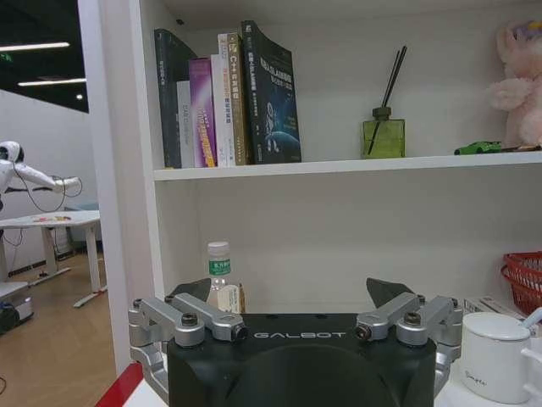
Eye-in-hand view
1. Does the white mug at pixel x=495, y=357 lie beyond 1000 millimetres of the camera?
No.
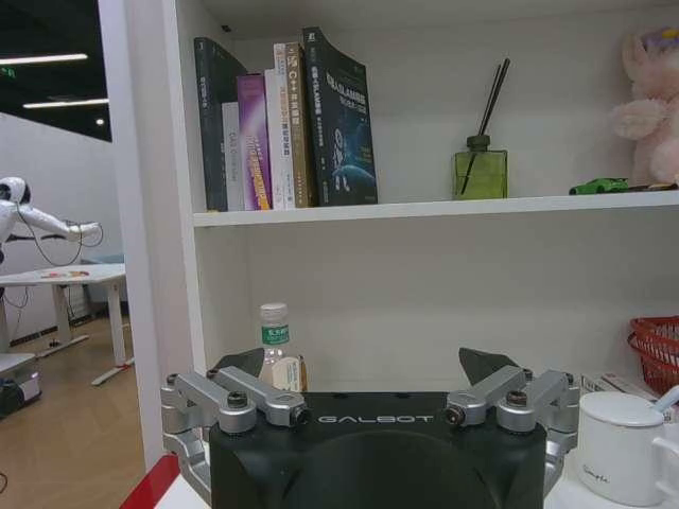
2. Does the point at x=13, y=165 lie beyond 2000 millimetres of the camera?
Yes.
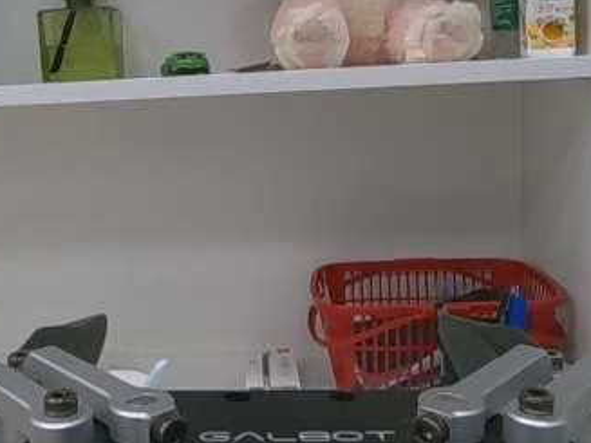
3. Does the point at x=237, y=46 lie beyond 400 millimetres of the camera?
Yes.
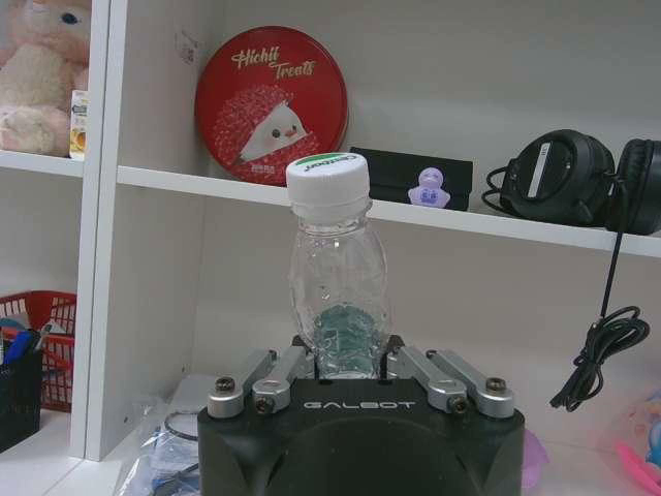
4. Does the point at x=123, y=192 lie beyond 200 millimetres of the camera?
Yes.
